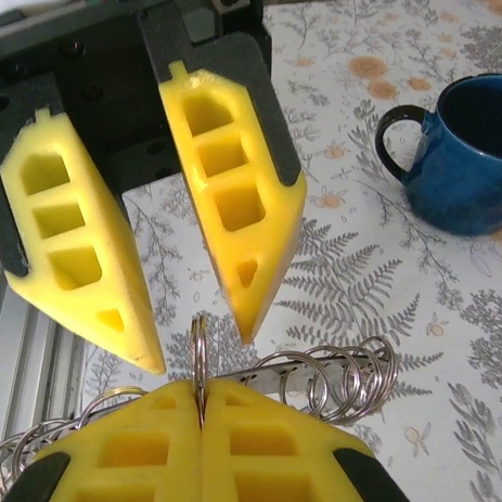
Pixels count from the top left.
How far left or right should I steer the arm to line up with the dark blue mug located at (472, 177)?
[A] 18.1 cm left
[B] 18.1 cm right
B
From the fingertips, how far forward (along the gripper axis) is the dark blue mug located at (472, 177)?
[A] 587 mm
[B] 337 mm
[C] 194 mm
C
